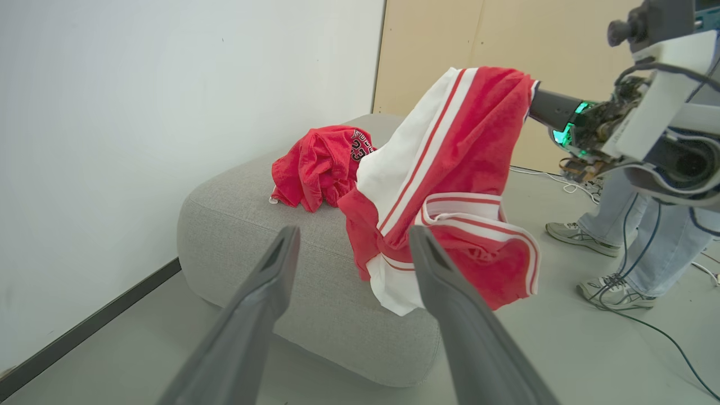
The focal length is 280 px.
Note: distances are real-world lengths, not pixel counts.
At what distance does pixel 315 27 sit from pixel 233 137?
1.932 feet

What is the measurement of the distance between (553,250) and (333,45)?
128.2cm

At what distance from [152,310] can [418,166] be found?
77.3 cm

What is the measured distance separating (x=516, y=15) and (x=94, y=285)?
6.959ft

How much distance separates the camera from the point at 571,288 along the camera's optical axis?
87.9 centimetres

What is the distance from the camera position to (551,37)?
1491 mm

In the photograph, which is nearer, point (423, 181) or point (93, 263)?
point (423, 181)

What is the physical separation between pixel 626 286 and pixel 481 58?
140.4 cm

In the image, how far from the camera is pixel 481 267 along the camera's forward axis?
0.242 m

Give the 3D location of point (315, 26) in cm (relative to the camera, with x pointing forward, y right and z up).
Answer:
(109.0, -17.5, 68.1)

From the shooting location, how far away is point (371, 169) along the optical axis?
0.850ft

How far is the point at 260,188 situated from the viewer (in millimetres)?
514

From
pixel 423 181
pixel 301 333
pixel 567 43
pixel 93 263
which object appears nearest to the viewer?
pixel 423 181

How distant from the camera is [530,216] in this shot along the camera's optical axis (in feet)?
4.214

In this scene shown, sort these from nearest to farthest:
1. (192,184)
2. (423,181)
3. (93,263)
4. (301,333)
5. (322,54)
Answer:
(423,181)
(301,333)
(93,263)
(192,184)
(322,54)

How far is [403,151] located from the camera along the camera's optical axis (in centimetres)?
24.1

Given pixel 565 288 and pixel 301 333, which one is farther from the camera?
pixel 565 288

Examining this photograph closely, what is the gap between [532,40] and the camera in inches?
60.14

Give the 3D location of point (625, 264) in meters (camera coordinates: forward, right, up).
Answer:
(0.817, 0.828, -0.213)

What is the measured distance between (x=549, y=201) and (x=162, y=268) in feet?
5.661

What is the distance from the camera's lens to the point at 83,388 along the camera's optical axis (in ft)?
1.600

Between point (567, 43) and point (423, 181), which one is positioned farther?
point (567, 43)

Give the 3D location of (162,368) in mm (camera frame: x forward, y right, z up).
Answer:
(545, -407, -357)
